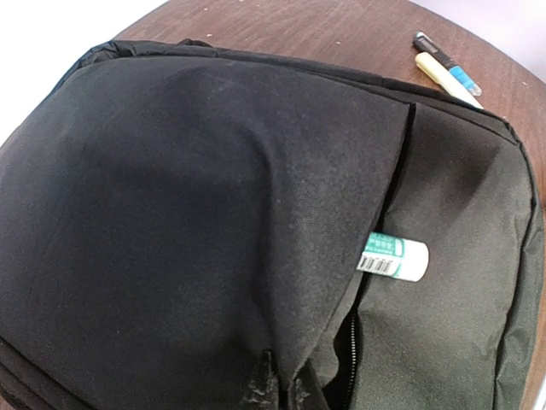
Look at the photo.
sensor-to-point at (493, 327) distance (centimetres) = 13
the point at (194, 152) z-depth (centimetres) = 13
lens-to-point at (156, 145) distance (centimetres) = 14
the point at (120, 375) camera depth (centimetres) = 10
